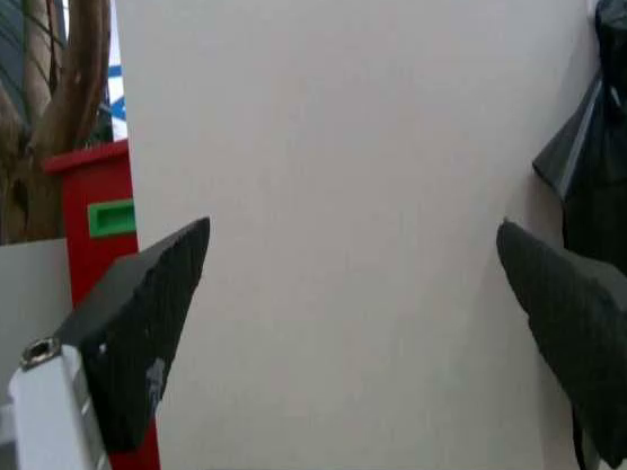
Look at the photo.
Give me the direct distance from the surface at <623, 206> to the surface at <586, 278>. Give it in inches.
Close to 17.9 inches.

Guess how far the surface at <600, 89> is from the lens. Give it in inches.
I'd say 16.2 inches.

How far are the surface at <600, 89> and the surface at <536, 433> from each other, in inches?
I'd say 12.6 inches.

depth of the surface at <536, 433>
Give it in inches.
17.8 inches from the camera.

